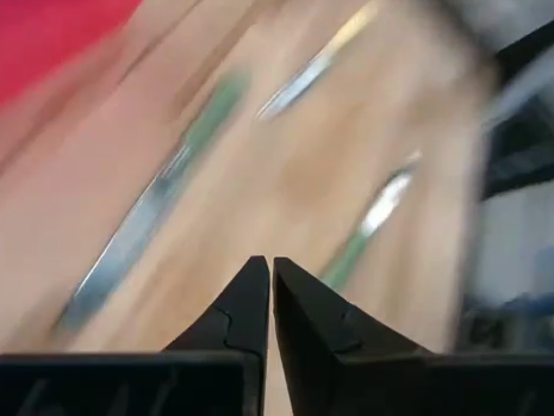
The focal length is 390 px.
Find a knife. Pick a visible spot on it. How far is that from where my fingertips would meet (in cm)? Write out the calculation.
Where the fingertips would meet: pixel (271, 272), depth ≈ 11.0 cm
Knife: pixel (145, 217), depth ≈ 23.7 cm
Forward = object depth - fingertip depth = 23.7 - 11.0 = 12.7 cm
Right of the fingertips ≈ -6.5 cm
Down from the fingertips ≈ -1.1 cm
Distance = sqrt(forward^2 + right^2 + down^2) = sqrt(12.7^2 + (-6.5)^2 + (-1.1)^2) = 14.3 cm
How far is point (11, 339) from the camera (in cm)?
18.7
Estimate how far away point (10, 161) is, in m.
0.206
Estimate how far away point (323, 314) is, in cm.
7.1
